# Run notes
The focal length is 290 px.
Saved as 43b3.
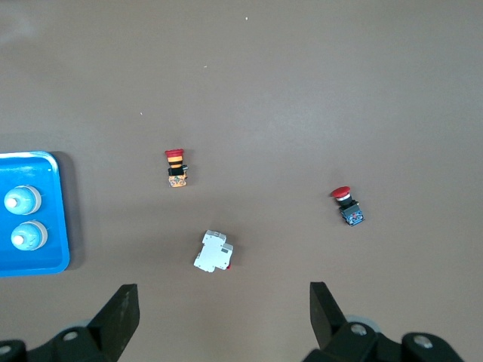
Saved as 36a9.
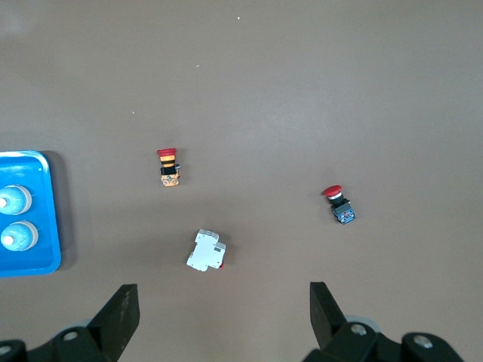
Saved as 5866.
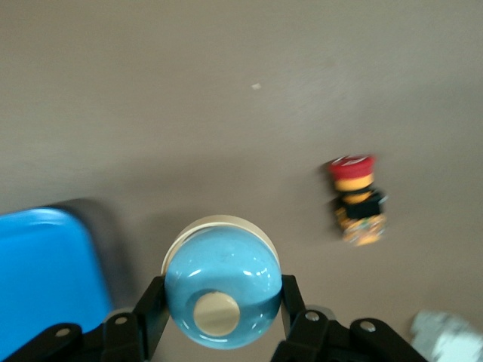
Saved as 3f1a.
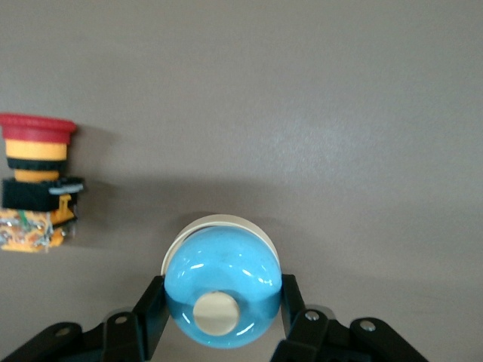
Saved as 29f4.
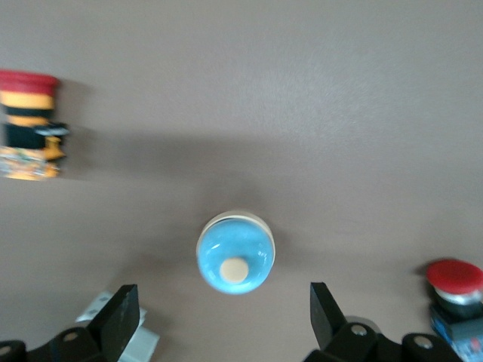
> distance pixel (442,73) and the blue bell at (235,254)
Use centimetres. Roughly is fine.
20 centimeters
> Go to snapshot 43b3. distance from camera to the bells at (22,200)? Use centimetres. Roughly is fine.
60 centimeters
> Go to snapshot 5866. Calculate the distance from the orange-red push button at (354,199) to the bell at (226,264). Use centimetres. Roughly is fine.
17 centimeters
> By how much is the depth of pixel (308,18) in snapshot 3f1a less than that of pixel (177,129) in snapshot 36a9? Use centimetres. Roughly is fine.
43 centimeters
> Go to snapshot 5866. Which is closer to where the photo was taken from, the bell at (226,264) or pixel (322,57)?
The bell at (226,264)
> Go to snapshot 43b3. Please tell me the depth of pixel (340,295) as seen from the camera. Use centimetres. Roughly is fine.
64 centimeters
